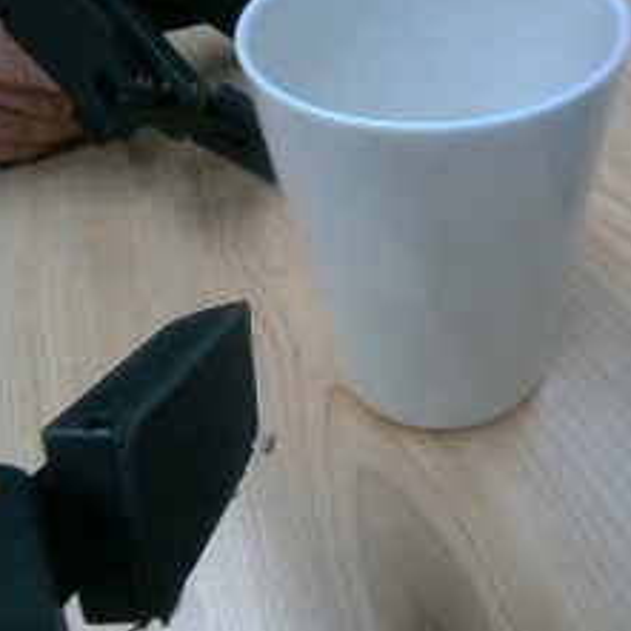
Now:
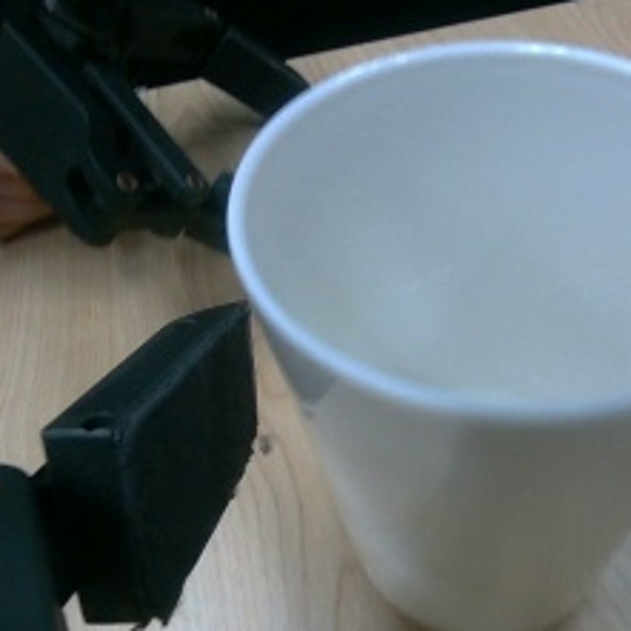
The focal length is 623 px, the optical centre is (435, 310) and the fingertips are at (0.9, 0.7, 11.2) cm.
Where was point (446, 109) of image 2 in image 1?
out of view
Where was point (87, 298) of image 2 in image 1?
[106, 203]
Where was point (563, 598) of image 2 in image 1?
[517, 382]
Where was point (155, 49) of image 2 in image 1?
out of view
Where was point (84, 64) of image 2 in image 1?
out of view
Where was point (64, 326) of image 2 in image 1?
[88, 225]
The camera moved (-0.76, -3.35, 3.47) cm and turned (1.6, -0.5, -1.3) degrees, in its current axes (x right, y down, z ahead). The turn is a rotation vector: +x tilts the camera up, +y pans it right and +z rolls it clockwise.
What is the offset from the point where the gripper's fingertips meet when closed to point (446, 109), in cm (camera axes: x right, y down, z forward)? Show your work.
Match in image 1: out of view, so can't triangulate
Depth by eye ≈ 10.9 cm
Right of the camera = (x - centre x) * depth / focal length = (446 - 435) * 10.9 / 623 = 0.2 cm
Down from the camera = (y - centre y) * depth / focal length = (109 - 310) * 10.9 / 623 = -3.5 cm
Offset = (right, down, depth) - fingertips = (0.2, -3.5, 10.9) - (0.9, 0.7, 11.2) = (-0.7, -4.2, -0.3) cm
Between the fingers? no
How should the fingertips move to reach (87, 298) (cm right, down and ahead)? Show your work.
Match in image 1: (106, 203)
Lens distortion: small
Corrected for the turn = (106, 203) rotated by (-1.6, 0.5, 1.3) degrees = (117, 214)
Parallax in y = 214 - 298 = -84 px
Pixels from centre = 214 - 310 = -96 px
Depth = (focal length * move down - pixels from centre * move ahead) / parallax = (623 * (-3.35) - (-96) * 3.47) / (-84) = (-2087.05 - (-333.12)) / (-84) = -1753.93 / (-84) = 20.9 cm
Right of the camera ≈ -11.8 cm
Down from the camera ≈ -0.4 cm
Offset = (right, down, depth) - fingertips = (-11.8, -0.4, 20.9) - (0.9, 0.7, 11.2) = (-12.7, -1.1, 9.7) cm
Between the fingers? no
